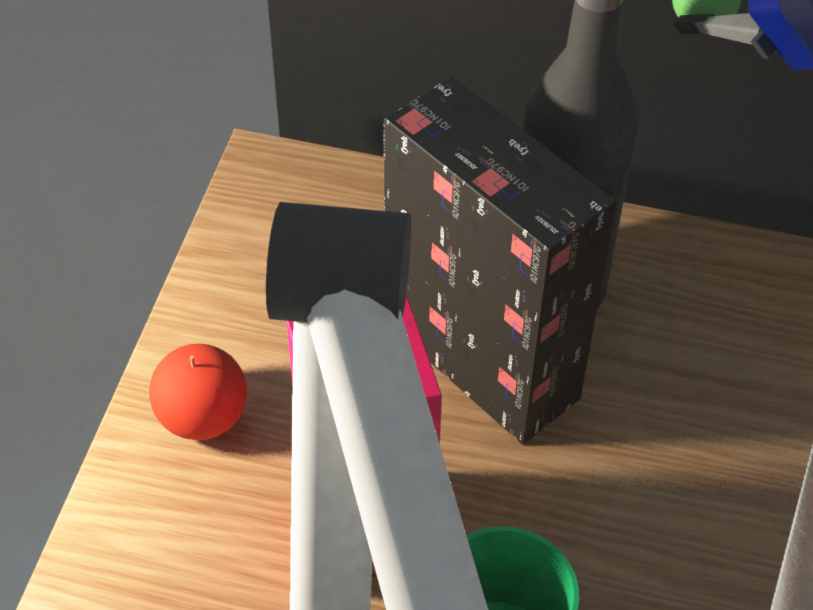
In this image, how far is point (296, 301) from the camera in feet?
2.030

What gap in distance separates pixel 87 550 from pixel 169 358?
0.458 feet

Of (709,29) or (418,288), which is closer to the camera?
(709,29)

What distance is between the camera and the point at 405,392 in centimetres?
60.4

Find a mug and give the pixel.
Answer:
[522, 570]

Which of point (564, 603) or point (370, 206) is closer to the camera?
point (564, 603)

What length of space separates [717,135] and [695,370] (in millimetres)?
285

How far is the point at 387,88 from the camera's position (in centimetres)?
132.3

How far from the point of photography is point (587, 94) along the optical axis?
3.046 feet

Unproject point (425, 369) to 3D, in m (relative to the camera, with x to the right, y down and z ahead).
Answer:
(0.011, 0.037, 0.823)

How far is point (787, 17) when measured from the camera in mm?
809

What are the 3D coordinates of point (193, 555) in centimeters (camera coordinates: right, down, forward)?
(-14.3, 16.8, 97.3)

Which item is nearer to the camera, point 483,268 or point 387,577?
point 387,577

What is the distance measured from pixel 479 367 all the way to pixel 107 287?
1.331 metres

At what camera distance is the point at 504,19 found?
4.018ft

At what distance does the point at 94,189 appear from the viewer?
2.362 metres

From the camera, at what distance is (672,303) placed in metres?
1.106

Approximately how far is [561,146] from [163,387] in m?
0.314
